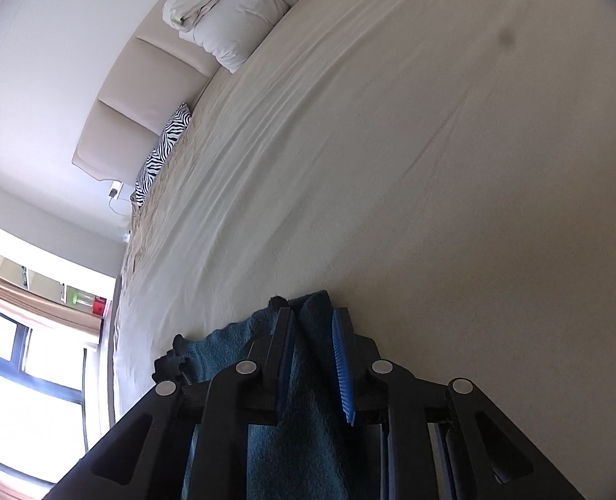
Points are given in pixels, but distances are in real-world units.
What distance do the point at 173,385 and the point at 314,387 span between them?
0.089 meters

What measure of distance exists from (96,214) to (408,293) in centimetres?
259.5

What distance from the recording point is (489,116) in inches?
4.99

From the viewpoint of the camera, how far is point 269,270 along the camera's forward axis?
23.8 cm

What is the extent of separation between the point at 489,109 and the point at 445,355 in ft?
0.507

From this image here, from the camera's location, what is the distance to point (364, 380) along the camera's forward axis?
7.6 cm

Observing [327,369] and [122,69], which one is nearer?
[327,369]

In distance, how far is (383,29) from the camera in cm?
23.5

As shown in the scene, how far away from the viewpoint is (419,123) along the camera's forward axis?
16.8 centimetres

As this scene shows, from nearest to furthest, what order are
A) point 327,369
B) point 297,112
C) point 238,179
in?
point 327,369 → point 297,112 → point 238,179

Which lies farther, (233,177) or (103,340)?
(103,340)

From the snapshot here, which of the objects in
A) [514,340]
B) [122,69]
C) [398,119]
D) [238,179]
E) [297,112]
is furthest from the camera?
[122,69]

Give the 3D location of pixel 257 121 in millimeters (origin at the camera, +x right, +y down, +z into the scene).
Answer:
(-83, -207, 393)

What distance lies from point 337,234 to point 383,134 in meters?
0.088

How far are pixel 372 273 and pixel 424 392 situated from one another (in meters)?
0.099

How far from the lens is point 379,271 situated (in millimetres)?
159

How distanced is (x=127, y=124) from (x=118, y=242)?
4.060ft

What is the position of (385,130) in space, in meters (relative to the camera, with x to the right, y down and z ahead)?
(0.060, -0.094, 0.190)

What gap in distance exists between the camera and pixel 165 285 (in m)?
0.467

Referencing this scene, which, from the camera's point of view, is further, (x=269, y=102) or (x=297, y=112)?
(x=269, y=102)

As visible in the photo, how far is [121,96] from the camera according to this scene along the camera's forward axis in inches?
45.96

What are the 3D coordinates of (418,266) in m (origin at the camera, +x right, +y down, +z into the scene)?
(0.062, 0.009, 0.141)

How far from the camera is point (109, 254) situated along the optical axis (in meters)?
1.938
